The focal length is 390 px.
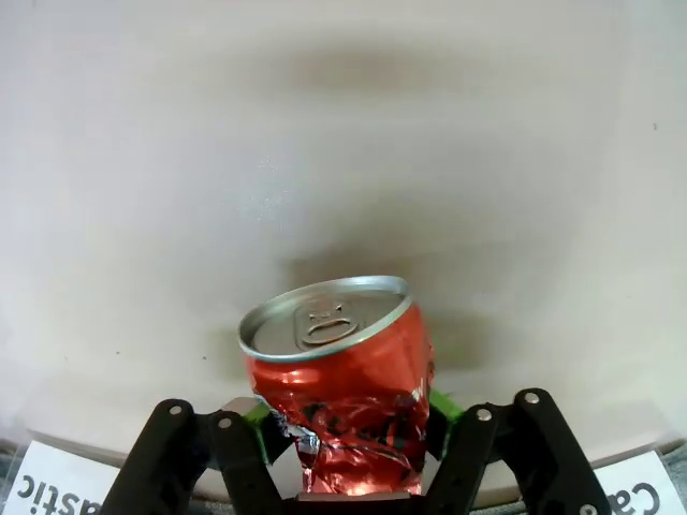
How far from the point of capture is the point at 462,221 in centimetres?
14.6

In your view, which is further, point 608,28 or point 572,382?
point 572,382

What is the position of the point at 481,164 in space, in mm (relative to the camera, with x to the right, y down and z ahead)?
(53, -38, 140)

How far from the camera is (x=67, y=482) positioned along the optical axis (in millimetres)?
165

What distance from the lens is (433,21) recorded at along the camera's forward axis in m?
0.12

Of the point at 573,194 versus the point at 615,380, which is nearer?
the point at 573,194

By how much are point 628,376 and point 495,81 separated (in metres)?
0.18

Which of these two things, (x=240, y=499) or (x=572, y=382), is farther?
(x=572, y=382)

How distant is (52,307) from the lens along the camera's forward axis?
0.15m

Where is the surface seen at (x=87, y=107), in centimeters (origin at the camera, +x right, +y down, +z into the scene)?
(-10.6, -6.5, 12.7)

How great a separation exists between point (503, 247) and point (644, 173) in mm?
85

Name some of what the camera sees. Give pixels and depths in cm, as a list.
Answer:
- red can [338, 392]: 10.8 cm

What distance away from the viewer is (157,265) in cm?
14.9

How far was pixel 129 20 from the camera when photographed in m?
0.12

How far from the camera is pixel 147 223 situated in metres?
0.14

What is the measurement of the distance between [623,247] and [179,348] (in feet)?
0.69

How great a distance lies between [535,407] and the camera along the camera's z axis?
0.10 meters

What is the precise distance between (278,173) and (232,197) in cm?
2.0
